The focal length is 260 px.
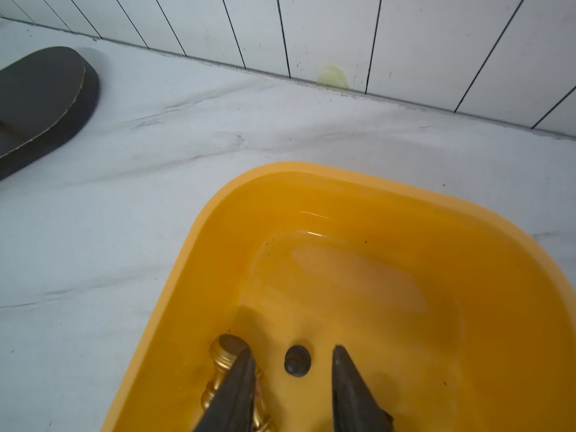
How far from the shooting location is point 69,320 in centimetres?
19.3

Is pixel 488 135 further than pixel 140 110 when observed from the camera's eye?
No

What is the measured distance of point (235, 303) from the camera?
17.0cm

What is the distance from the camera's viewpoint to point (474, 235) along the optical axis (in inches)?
4.62

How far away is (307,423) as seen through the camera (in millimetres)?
147

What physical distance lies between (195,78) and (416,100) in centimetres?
20.9

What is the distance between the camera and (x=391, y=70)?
0.204 metres

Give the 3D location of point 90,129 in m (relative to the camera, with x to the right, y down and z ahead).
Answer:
(-0.196, -0.080, 0.256)

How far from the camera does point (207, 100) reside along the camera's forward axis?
0.246 meters

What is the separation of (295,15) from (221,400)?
0.234 meters

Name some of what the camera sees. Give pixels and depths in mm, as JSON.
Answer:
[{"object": "storage box", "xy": [370, 198], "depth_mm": 129}, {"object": "small black pawn", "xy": [297, 360], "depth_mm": 149}]

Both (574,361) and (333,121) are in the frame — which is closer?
(574,361)

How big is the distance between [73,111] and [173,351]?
244 mm

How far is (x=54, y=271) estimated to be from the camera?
0.684ft

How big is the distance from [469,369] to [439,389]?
0.020m

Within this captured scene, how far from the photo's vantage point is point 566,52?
0.150 meters

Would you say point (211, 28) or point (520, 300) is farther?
point (211, 28)

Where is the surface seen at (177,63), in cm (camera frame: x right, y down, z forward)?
(-11.5, -14.9, 26.9)
